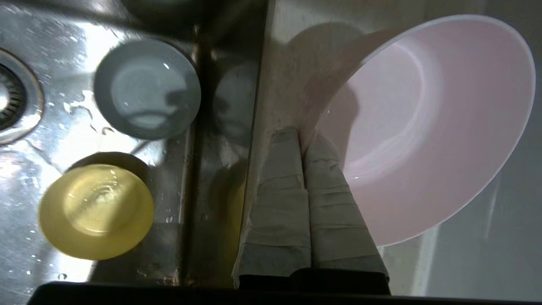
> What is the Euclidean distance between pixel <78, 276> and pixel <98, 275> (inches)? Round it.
1 inch
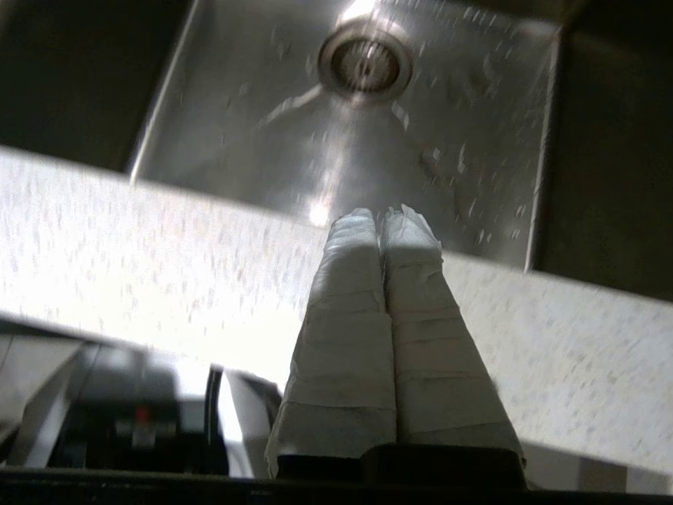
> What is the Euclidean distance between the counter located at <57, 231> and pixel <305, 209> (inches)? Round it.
11 inches
